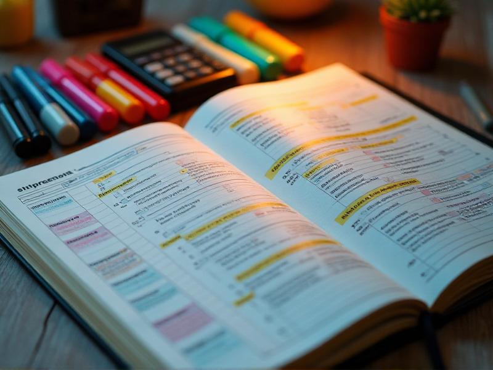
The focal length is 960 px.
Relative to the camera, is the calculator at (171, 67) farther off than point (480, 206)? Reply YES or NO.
YES.

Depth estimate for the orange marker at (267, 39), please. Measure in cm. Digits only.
90.3

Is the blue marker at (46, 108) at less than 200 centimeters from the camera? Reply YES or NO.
YES.

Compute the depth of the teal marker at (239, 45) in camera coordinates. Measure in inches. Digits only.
35.2

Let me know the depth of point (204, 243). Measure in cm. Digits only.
65.0

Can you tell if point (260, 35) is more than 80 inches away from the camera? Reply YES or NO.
NO.

